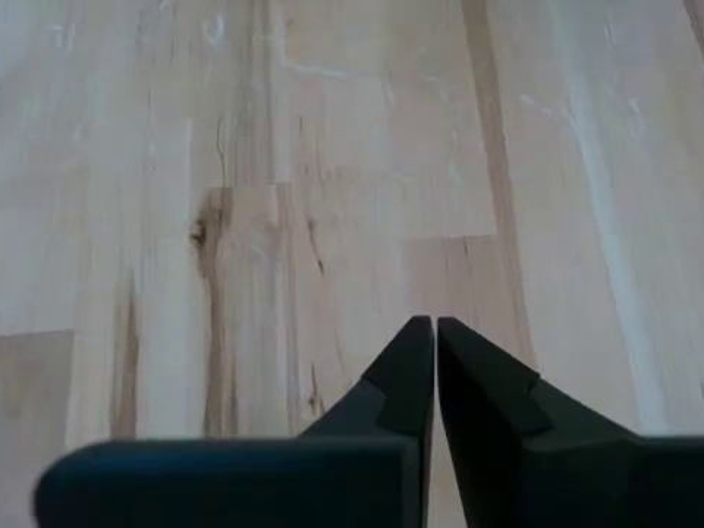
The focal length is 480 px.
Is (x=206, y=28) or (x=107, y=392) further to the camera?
(x=206, y=28)

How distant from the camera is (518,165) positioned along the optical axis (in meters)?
0.21

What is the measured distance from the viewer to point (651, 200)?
0.666ft

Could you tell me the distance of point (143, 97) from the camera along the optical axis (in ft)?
0.75

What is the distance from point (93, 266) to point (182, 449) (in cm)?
19.6

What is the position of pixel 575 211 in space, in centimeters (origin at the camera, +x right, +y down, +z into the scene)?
(10.0, -2.3, 20.3)

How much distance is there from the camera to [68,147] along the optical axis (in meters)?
0.22

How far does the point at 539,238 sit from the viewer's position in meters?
0.20

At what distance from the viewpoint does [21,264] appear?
0.21 meters

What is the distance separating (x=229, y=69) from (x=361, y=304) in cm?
13.0

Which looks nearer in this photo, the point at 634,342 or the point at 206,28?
the point at 634,342

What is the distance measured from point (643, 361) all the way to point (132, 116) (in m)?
0.25

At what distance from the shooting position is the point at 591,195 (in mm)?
205

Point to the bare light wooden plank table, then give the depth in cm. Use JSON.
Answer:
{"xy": [363, 175], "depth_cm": 21.2}

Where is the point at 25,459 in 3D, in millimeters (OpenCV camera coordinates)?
(-121, 73, 186)

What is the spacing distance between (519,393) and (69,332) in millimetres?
190

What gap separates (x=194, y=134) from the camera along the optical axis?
0.726 ft
